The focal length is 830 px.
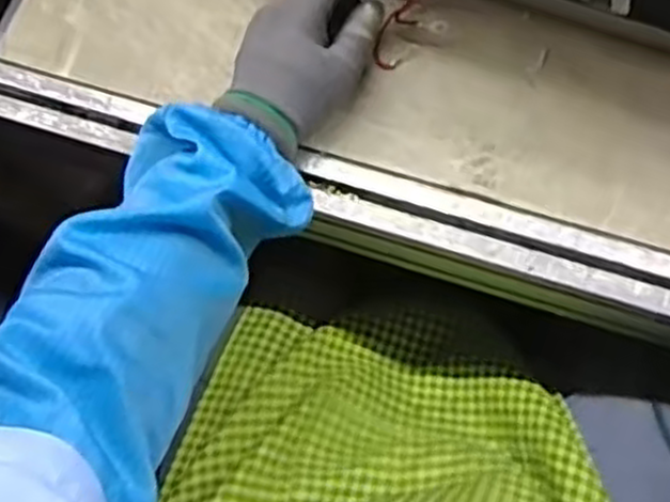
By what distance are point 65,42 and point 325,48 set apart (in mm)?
213

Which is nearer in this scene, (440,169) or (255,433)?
(440,169)

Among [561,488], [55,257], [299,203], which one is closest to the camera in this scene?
[55,257]

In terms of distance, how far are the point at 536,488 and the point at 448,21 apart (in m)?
0.337

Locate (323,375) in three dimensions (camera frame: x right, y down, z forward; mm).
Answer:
(-8, 96, 670)

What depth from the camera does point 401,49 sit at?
1.897 feet

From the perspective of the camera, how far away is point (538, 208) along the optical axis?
0.546 meters

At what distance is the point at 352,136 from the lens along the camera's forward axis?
572mm

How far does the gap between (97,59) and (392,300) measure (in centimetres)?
32.5

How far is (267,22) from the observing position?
0.530 meters

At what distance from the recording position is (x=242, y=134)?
495mm

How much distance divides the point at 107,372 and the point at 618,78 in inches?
15.14

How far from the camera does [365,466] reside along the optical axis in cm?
62.8

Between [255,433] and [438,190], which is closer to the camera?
[438,190]

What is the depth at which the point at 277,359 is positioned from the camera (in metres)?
0.676

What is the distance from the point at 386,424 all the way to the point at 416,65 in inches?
10.90

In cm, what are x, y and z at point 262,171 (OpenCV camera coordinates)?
(-4.4, -4.9, 49.9)

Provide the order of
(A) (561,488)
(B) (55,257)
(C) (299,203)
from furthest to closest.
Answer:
(A) (561,488) → (C) (299,203) → (B) (55,257)

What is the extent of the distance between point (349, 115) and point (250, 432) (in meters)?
0.247

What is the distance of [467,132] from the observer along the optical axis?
564 mm

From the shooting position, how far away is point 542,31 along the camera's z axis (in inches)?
22.65

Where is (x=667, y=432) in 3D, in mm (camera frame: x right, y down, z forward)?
(241, 129, 609)
